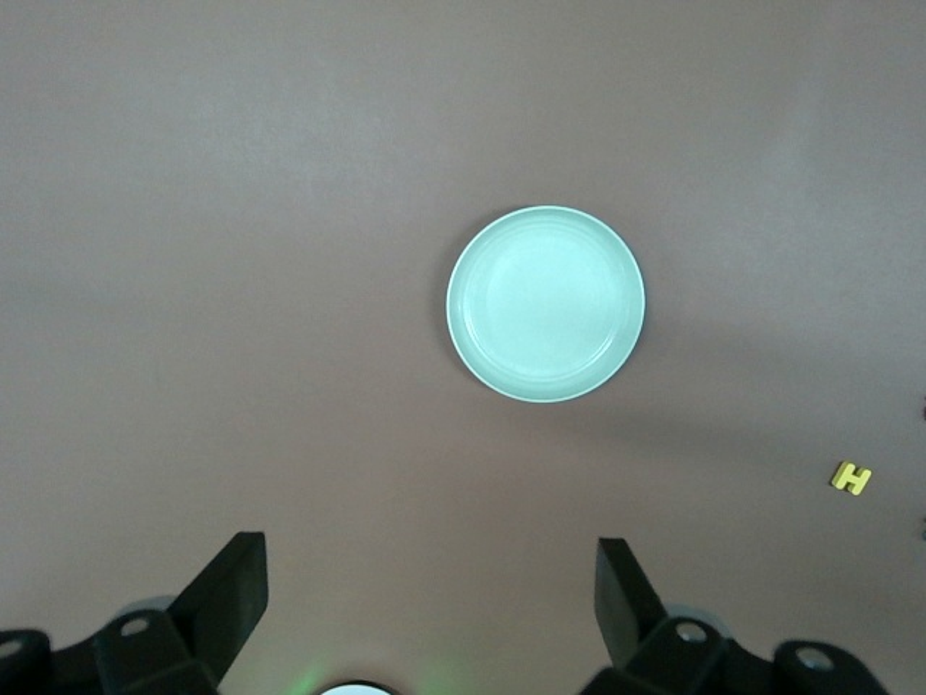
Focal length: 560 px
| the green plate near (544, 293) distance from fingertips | 449 mm |
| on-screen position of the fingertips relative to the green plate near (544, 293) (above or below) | below |
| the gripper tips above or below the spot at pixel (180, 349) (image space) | below |
